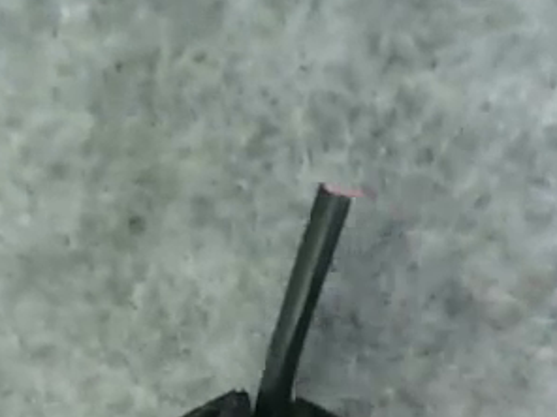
Guess how far the surface at (x=127, y=92) is from the lens. Answer in inches. Answer: Roughly 4.6 inches
How far away from the viewer does the surface at (x=296, y=44) sit in inches? Answer: Roughly 4.4 inches
Could you check if the surface at (x=302, y=154) is closer to the camera than 2.1 inches? True or false? Answer: False
Work out how far the surface at (x=145, y=241) is from the camera's viewpoint. Answer in inches. Answer: Roughly 4.7 inches
What distance is the surface at (x=270, y=376) from the camera at in inches? Answer: Roughly 4.7 inches
The surface at (x=68, y=308) is how far from the camera in inches? Answer: Roughly 4.8 inches
